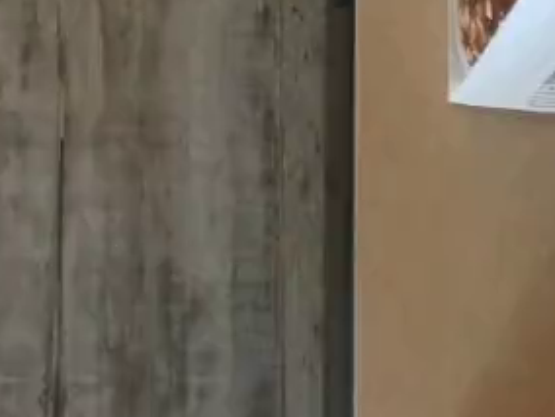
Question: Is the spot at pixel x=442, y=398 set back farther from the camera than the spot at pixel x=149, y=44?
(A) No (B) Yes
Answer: A

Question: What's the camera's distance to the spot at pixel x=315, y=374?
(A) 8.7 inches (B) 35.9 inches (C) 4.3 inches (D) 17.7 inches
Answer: D

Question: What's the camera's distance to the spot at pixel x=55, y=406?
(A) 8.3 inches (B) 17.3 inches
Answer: B

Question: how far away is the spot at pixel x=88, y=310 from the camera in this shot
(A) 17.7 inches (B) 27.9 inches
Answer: A

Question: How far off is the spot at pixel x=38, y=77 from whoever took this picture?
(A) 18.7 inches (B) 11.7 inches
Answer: A

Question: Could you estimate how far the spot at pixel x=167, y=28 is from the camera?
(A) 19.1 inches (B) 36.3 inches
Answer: A

